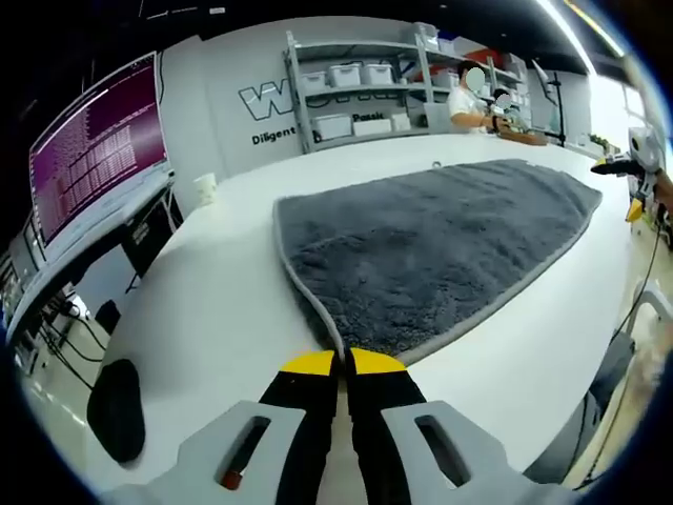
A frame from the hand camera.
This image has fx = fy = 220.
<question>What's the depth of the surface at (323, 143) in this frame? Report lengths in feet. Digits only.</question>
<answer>7.0</answer>
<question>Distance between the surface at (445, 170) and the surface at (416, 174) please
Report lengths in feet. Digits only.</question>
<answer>0.2</answer>
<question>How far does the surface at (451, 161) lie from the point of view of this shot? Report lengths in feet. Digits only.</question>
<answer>1.6</answer>
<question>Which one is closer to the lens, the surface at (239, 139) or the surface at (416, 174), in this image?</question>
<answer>surface at (416, 174)</answer>
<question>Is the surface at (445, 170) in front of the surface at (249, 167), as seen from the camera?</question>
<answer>yes</answer>
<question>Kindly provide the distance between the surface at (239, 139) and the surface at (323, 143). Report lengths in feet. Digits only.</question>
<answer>3.4</answer>
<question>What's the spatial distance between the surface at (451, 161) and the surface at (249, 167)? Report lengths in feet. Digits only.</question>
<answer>8.1</answer>
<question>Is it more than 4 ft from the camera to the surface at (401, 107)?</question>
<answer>yes</answer>
